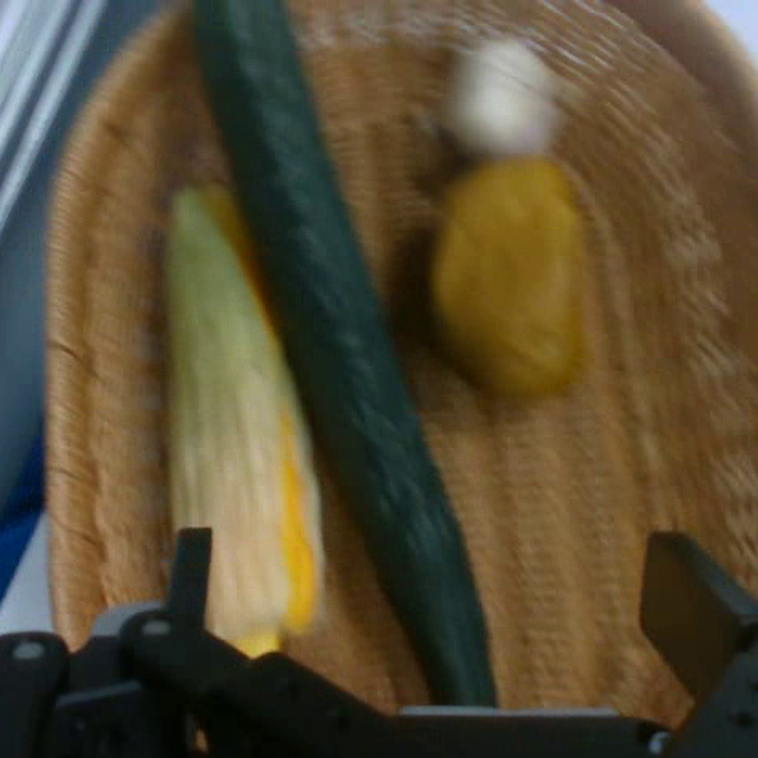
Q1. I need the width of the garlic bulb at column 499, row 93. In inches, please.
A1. I'd estimate 1.7 inches.

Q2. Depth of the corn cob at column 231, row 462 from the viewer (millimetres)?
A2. It's 349 millimetres away.

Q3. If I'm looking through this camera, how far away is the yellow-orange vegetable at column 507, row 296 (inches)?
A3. Roughly 14.0 inches from the viewpoint.

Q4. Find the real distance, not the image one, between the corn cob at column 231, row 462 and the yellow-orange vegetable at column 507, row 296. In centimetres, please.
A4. 11.8 centimetres or so.

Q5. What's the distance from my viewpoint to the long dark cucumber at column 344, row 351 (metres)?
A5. 0.340 metres, roughly.

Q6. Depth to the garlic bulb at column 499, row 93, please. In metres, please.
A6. That's 0.375 metres.

